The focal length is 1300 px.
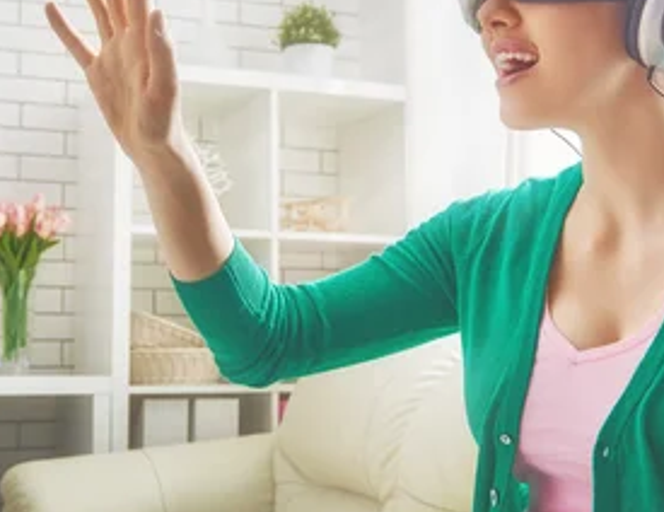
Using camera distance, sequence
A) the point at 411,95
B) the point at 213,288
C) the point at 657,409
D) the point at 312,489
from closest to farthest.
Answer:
the point at 657,409 → the point at 213,288 → the point at 312,489 → the point at 411,95

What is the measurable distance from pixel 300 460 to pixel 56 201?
1.28 m

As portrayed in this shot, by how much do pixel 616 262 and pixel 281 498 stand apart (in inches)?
70.7

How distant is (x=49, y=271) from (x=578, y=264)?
261 cm

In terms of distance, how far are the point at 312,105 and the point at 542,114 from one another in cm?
249

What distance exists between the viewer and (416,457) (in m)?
2.36

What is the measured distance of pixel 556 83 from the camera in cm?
128

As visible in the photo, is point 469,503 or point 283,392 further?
point 283,392

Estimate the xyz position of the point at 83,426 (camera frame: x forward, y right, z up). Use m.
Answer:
(3.33, -0.64, -0.43)

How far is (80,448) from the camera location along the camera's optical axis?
3.36 m

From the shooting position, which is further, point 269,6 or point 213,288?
point 269,6

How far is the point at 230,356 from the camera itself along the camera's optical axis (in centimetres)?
137

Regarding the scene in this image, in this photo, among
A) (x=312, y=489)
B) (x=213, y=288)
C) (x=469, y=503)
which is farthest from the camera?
(x=312, y=489)

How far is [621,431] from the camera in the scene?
113 cm

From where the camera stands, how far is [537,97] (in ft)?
4.23

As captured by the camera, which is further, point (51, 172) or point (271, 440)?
point (51, 172)

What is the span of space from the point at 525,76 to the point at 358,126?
2689mm

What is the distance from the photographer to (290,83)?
355cm

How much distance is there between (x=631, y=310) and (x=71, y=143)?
9.03 feet

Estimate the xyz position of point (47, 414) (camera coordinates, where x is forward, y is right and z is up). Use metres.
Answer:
(3.67, -0.80, -0.44)

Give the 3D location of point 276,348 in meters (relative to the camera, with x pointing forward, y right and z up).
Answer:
(1.38, -0.06, -0.10)

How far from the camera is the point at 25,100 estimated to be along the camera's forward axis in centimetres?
372

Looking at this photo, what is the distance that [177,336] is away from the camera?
336 centimetres
